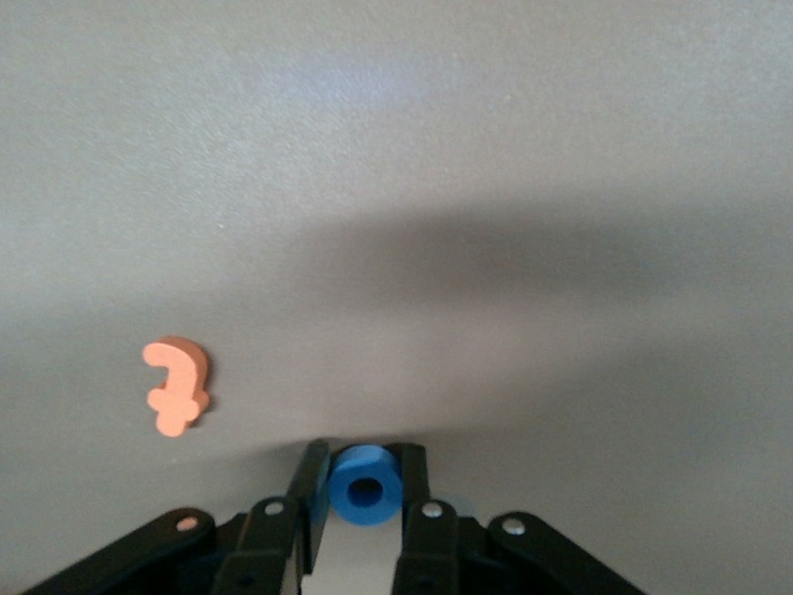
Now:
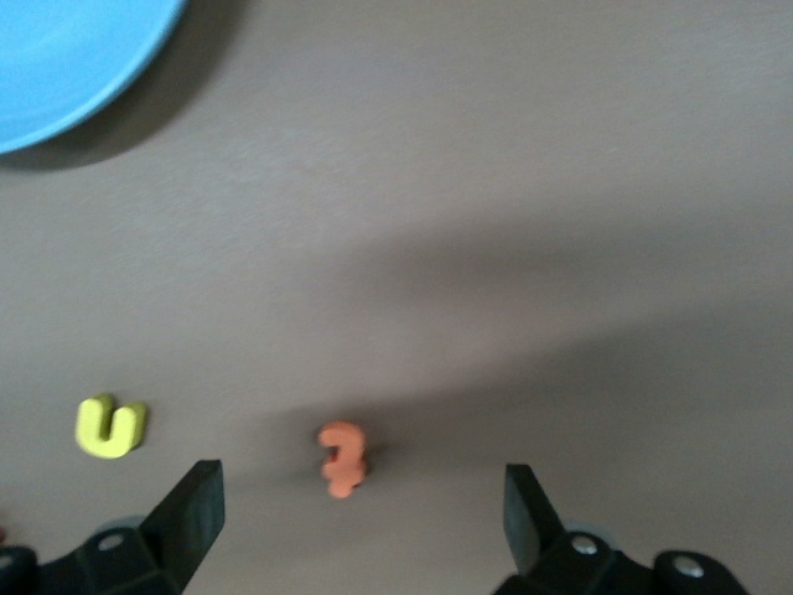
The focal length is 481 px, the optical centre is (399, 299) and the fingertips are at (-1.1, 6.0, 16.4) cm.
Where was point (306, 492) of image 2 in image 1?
[128, 418]
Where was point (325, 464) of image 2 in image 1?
[152, 389]
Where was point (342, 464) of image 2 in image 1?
[173, 392]
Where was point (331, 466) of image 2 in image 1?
[160, 392]
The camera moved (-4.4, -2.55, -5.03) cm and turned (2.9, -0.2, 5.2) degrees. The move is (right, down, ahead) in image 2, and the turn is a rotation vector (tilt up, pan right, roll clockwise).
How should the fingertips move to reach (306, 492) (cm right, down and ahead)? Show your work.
Same point in image 1: (128, 418)
Lens distortion: small
With the camera's turn undone = (128, 418) rotated by (-2.9, 0.2, -5.2) degrees = (139, 468)
Disparity in x = 139 − 306 = -167 px
Pixels from centre = 139 − 399 = -260 px
Depth = (focal length × move right − pixels from centre × move ahead) ÷ disparity = (481 × (-4.4) − (-260) × (-5.03)) ÷ (-167) = (-2116.4 − 1307.8) ÷ (-167) = -3424.2 ÷ (-167) = 20.5 cm
Right of the camera = (x − centre x) × depth ÷ focal length = (306 − 399) × 20.5 ÷ 481 = -4.0 cm
Down from the camera = (y − centre y) × depth ÷ focal length = (492 − 299) × 20.5 ÷ 481 = 8.2 cm
From the fingertips = (right, down, depth) − fingertips = (-4.0, 8.2, 20.5) − (-1.1, 6.0, 16.4) = (-2.9, 2.2, 4.1) cm
Between the fingers? no
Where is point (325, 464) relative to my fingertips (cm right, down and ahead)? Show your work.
Same point in image 1: (152, 389)
Lens distortion: small
With the camera's turn undone = (152, 389) rotated by (-2.9, 0.2, -5.2) degrees = (162, 437)
Disparity in x = 162 − 325 = -163 px
Pixels from centre = 162 − 399 = -237 px
Depth = (focal length × move right − pixels from centre × move ahead) ÷ disparity = (481 × (-4.4) − (-237) × (-5.03)) ÷ (-163) = (-2116.4 − 1192.11) ÷ (-163) = -3308.51 ÷ (-163) = 20.3 cm
Right of the camera = (x − centre x) × depth ÷ focal length = (325 − 399) × 20.3 ÷ 481 = -3.1 cm
Down from the camera = (y − centre y) × depth ÷ focal length = (464 − 299) × 20.3 ÷ 481 = 7.0 cm
From the fingertips = (right, down, depth) − fingertips = (-3.1, 7.0, 20.3) − (-1.1, 6.0, 16.4) = (-2.0, 1.0, 3.9) cm
Between the fingers? no
